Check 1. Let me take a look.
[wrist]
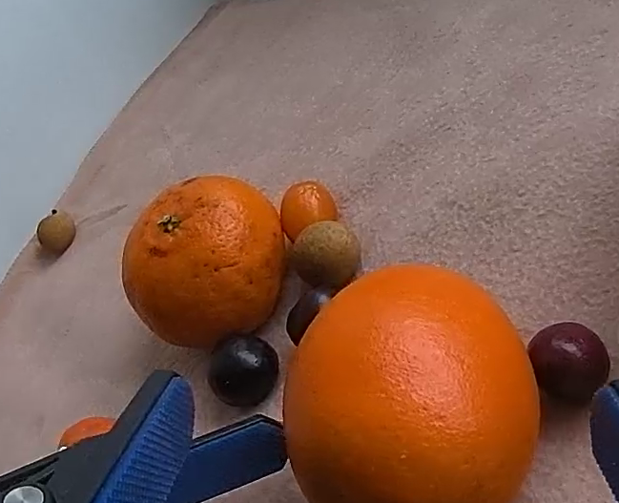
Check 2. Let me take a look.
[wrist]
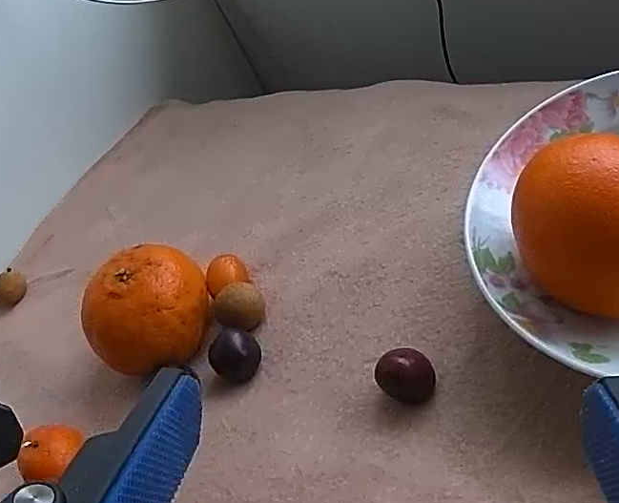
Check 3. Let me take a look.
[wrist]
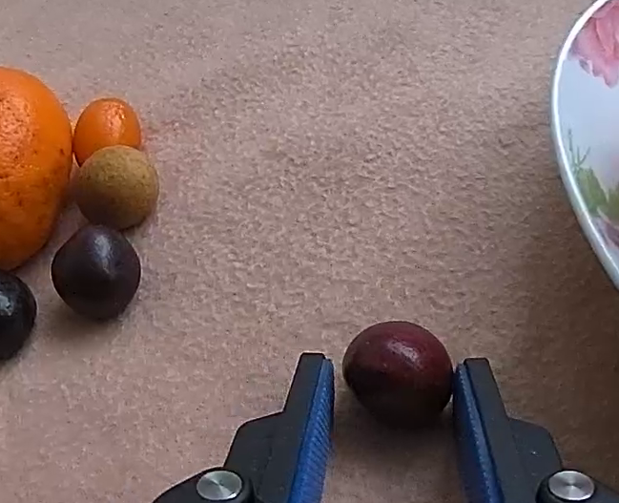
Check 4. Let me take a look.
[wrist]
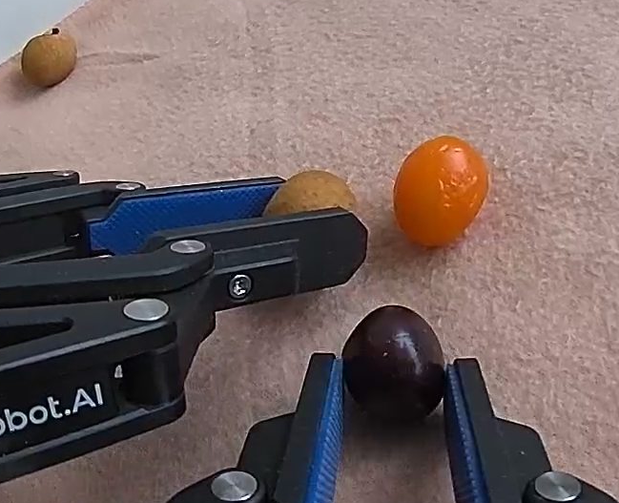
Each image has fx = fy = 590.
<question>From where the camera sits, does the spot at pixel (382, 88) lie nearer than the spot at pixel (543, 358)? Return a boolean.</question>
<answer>false</answer>
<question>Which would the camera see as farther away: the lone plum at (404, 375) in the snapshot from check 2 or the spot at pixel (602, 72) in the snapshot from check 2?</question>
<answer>the spot at pixel (602, 72) in the snapshot from check 2</answer>
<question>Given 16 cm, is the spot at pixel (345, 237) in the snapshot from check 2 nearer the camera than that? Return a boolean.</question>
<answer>false</answer>
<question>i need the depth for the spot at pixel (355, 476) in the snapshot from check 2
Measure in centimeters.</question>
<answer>21.5 cm</answer>
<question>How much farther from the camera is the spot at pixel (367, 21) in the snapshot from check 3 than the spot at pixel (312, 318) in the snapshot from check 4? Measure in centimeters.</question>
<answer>5.8 cm</answer>
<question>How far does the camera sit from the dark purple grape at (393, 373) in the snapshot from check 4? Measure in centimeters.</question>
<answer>11.7 cm</answer>
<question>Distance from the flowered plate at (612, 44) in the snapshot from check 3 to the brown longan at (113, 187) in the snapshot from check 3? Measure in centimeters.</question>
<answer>14.9 cm</answer>
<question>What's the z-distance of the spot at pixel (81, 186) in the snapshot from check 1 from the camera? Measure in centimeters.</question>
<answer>42.6 cm</answer>
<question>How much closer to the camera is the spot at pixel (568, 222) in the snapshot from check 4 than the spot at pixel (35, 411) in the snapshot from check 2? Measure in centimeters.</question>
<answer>18.7 cm</answer>
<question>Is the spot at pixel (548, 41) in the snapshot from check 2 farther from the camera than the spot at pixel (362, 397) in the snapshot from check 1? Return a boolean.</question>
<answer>true</answer>
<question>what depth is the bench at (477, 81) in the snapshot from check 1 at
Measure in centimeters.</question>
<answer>24.4 cm</answer>
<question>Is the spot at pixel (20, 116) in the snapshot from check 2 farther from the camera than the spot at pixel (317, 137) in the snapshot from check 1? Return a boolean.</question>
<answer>true</answer>
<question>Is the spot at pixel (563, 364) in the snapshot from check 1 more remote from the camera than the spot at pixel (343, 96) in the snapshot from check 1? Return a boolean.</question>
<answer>false</answer>
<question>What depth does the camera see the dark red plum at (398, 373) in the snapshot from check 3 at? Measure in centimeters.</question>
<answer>11.3 cm</answer>
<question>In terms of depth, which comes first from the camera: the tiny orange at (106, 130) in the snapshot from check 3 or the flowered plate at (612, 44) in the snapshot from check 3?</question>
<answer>the flowered plate</answer>
